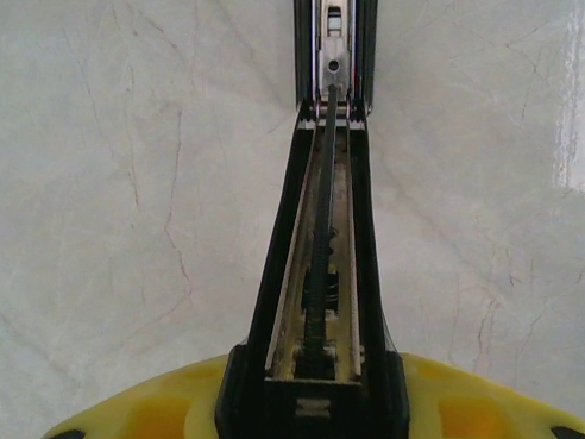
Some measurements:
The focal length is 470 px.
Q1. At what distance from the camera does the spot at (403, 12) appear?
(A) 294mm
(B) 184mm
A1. B

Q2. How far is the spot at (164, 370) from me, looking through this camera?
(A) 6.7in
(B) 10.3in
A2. B

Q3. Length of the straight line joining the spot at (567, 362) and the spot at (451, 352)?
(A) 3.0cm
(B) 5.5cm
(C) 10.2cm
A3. B

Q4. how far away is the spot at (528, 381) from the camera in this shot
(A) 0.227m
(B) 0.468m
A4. A

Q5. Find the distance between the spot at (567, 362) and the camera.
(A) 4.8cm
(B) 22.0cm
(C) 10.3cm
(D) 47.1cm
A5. B

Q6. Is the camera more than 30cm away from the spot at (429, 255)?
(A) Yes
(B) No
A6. B

